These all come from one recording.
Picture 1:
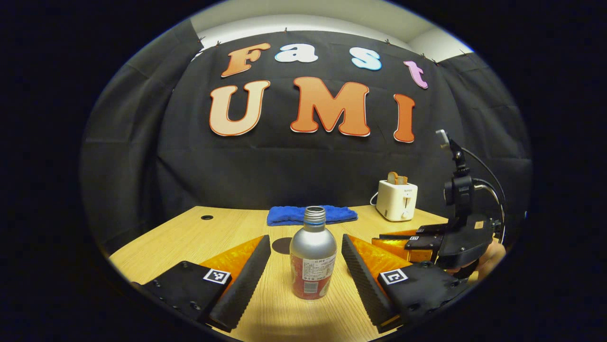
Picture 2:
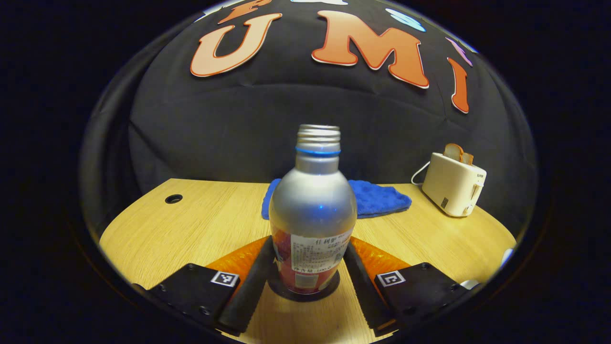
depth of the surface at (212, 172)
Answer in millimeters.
395 millimeters, roughly.
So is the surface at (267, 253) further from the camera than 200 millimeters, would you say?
no
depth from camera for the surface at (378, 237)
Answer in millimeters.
It's 219 millimeters away.
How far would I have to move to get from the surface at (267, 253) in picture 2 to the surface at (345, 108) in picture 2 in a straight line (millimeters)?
Best guess: 359 millimeters.
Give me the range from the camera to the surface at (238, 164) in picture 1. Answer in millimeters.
599 millimeters or so.
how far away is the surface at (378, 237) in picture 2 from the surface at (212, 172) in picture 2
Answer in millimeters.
About 455 millimeters apart.
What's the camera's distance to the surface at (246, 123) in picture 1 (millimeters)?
578 millimeters from the camera.
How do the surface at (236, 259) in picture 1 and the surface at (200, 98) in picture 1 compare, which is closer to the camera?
The surface at (236, 259) in picture 1, I think.
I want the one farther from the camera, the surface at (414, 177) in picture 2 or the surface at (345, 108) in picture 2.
the surface at (414, 177) in picture 2
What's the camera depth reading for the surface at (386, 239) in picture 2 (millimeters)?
About 213 millimeters from the camera.
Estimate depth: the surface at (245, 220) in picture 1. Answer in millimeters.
Close to 511 millimeters.
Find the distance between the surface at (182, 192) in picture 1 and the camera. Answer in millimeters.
Depth: 580 millimeters.
